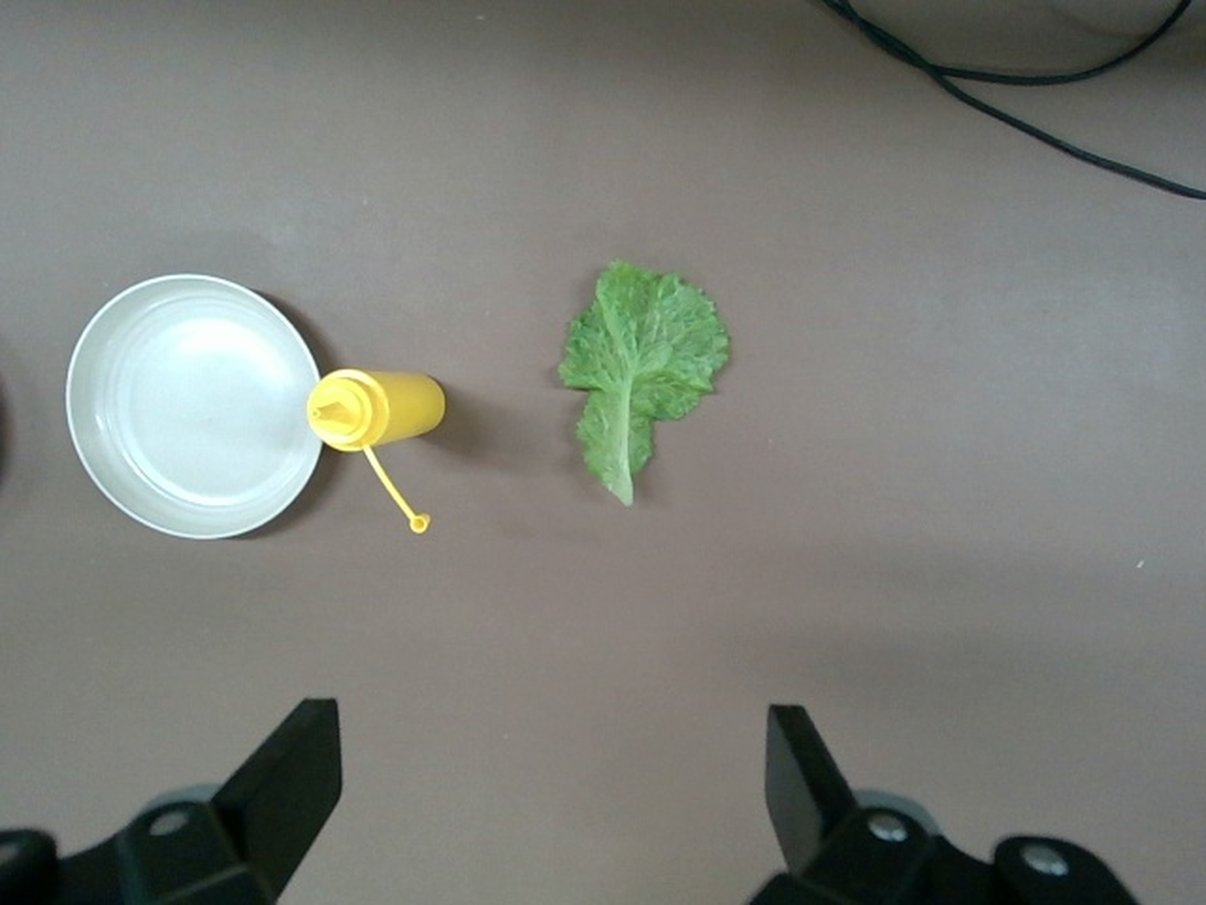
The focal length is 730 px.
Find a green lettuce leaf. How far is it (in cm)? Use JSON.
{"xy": [647, 349], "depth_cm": 53.4}
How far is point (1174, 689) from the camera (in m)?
0.565
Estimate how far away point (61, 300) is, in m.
0.563
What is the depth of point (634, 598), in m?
0.573
